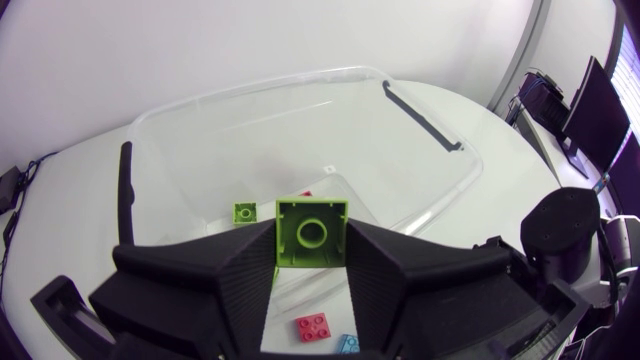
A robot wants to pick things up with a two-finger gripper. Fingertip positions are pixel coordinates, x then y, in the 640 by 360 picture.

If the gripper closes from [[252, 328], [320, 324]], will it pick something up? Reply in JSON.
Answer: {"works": false, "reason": "finger_hits_object"}

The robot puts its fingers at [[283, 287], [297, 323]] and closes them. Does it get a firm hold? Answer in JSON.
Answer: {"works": false, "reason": "finger_hits_object"}

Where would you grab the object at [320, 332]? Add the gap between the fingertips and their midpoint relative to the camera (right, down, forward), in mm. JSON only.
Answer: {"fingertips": [[288, 332], [334, 322]], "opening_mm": 54, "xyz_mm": [2, 188, 209]}

